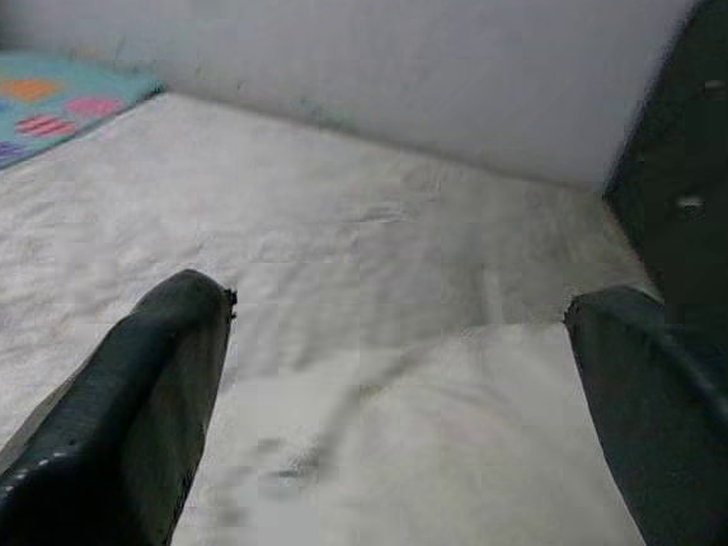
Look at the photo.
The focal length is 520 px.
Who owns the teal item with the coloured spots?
I can't tell from the photo who owns it.
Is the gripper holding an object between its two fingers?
No, there is nothing between the gripper's fingers.
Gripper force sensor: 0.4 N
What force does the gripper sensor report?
0.4 N
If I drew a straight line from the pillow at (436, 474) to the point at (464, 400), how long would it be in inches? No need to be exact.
3 inches.
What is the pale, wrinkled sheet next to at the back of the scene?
The sheet is next to a plain, light-coloured wall.
